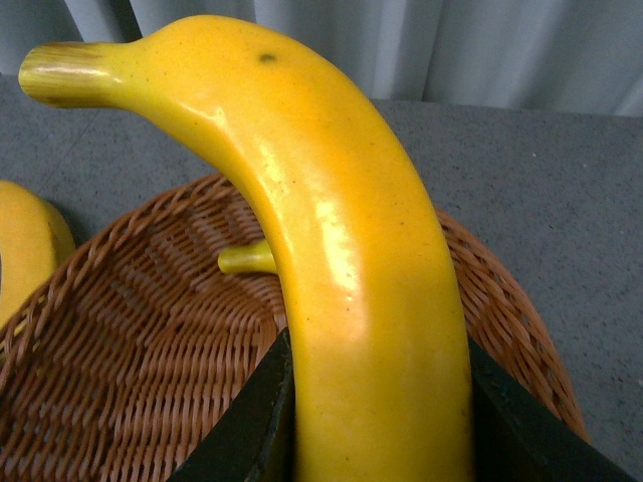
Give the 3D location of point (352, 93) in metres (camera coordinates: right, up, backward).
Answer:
(0.006, 0.031, -0.081)

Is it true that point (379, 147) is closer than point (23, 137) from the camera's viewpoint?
Yes

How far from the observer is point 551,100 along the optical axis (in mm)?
421

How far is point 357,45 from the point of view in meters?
0.402

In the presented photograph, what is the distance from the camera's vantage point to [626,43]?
1.216ft

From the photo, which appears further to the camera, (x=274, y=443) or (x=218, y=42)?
(x=218, y=42)

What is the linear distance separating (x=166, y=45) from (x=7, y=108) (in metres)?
0.422

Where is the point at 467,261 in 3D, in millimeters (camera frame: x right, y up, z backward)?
(77, -8, -212)

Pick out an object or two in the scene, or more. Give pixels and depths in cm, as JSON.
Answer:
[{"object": "banana", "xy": [373, 302], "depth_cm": 6.9}]

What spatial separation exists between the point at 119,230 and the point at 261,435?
190 millimetres

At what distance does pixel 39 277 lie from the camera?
0.764 ft

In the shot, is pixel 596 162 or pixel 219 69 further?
pixel 596 162

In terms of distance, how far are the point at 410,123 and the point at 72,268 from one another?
316mm

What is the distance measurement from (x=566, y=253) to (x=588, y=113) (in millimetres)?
222

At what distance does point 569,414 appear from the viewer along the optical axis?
164mm

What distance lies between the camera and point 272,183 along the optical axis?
0.076 metres

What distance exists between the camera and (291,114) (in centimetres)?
7.6

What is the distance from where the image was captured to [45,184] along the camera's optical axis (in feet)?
1.081
